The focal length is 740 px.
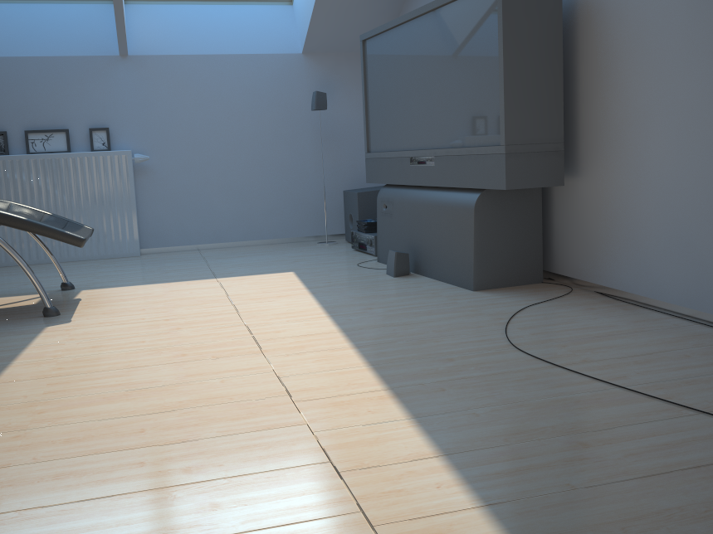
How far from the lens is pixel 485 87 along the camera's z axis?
3.39 meters

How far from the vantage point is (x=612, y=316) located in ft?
9.61

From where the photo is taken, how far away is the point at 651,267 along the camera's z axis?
9.89ft

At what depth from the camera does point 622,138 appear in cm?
312

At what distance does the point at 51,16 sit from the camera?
544 cm

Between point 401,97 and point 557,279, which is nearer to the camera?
point 557,279

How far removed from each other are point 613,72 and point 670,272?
2.92 ft

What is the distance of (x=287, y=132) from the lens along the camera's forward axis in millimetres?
5849

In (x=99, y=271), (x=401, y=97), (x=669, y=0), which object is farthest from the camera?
(x=99, y=271)

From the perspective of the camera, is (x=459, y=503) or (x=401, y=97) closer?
(x=459, y=503)

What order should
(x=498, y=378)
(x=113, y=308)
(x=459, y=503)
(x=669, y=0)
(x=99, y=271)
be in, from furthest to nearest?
(x=99, y=271), (x=113, y=308), (x=669, y=0), (x=498, y=378), (x=459, y=503)

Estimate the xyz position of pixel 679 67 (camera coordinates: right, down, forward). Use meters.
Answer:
(1.21, -0.75, 2.75)

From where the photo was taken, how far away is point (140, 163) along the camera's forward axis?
5.58 meters

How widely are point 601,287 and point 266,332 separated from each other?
1.54m

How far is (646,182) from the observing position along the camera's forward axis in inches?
118

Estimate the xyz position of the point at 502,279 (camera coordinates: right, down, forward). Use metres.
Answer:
(0.72, 0.06, 3.62)

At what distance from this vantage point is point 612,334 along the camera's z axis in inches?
104

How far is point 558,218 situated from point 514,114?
2.18 ft

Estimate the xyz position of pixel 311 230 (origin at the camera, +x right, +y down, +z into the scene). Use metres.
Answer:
(-0.37, -0.30, 6.01)

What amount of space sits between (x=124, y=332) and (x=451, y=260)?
1.64 metres

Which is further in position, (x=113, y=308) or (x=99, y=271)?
(x=99, y=271)

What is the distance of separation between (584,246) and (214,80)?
11.0ft

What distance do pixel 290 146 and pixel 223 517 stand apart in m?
4.68
